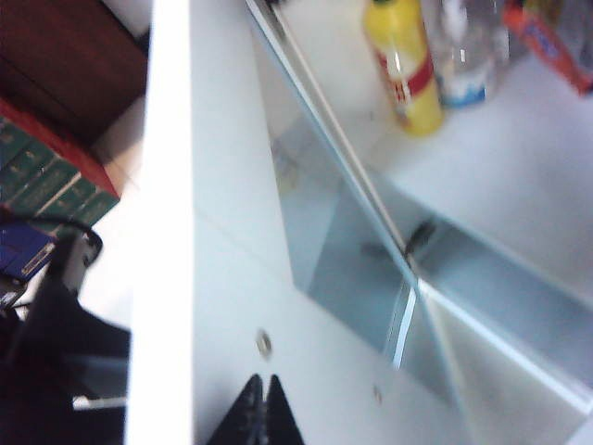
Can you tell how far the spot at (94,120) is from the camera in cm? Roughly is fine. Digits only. 102
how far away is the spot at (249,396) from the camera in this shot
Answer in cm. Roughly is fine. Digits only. 9
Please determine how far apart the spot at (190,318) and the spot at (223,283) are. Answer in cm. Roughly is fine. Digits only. 2
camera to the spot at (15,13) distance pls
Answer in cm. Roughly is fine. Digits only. 81
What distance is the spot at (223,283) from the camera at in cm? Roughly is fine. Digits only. 12
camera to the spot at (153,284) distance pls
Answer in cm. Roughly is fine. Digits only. 11
